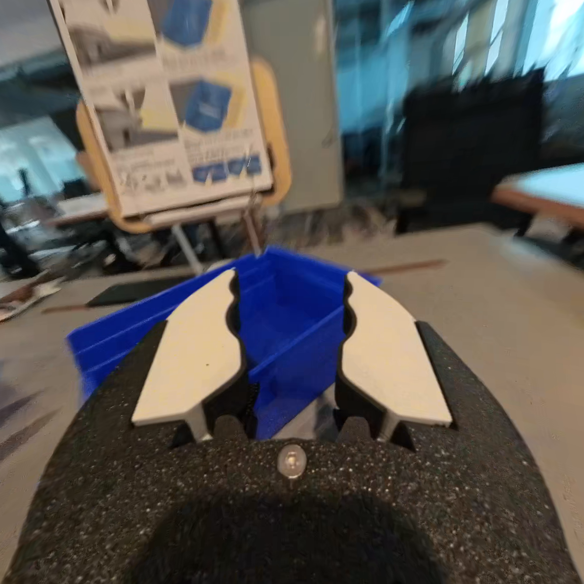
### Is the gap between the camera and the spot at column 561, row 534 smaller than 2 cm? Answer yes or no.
no

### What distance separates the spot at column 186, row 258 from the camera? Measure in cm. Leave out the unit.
268.4

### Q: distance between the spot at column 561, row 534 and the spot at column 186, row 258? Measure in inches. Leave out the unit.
115.4

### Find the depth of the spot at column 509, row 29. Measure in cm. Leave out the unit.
353.1

